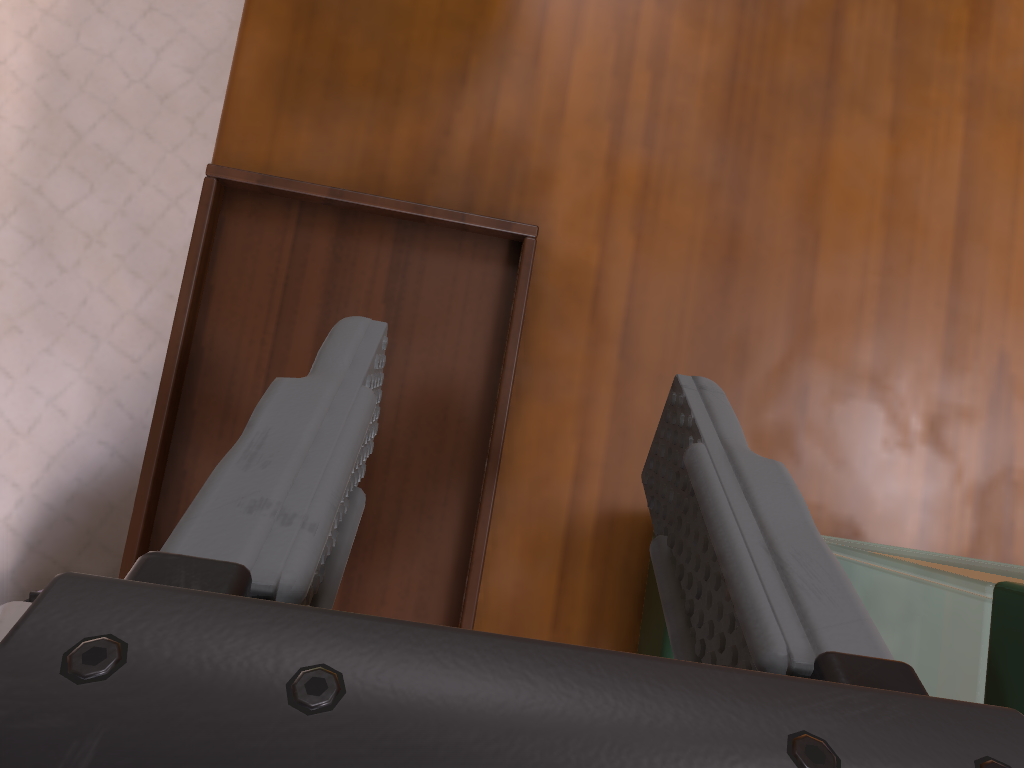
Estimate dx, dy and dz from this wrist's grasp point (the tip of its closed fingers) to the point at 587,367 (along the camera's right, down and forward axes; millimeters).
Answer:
(22, -9, 69)

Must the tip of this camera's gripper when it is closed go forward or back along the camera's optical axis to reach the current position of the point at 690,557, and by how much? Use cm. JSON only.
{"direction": "back", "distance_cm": 3.1}

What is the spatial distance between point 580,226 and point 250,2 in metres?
0.127

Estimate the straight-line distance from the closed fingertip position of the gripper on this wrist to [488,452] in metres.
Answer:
0.056

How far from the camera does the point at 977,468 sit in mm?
231

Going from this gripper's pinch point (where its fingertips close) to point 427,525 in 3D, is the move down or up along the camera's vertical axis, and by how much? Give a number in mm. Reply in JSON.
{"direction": "down", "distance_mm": 38}

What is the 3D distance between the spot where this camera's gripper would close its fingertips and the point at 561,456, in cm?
6.9

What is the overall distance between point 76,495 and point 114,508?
0.053 meters

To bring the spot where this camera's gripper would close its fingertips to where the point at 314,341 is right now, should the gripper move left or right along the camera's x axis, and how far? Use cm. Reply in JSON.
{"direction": "left", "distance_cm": 6.2}

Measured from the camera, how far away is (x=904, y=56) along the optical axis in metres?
0.242

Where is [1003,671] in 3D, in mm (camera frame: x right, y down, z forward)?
(89, 52, 126)

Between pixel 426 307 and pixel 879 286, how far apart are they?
0.151 meters

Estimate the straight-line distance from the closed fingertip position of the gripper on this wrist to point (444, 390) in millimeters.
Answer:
64

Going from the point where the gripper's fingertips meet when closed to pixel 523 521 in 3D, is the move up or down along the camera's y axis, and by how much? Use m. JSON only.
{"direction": "down", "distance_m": 0.038}

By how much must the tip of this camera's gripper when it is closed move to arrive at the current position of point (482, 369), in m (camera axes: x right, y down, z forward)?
(-0.011, -0.009, 0.062)

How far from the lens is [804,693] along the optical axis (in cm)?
6.7

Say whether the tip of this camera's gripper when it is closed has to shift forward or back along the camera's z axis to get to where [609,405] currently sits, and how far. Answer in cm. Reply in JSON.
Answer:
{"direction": "forward", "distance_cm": 6.8}

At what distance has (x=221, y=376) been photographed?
20.8 cm

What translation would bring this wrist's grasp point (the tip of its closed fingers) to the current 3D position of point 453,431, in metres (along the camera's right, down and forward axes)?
(-0.020, 0.010, 0.059)

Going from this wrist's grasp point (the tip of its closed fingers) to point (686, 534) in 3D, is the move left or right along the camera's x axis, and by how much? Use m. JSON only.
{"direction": "right", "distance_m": 0.029}
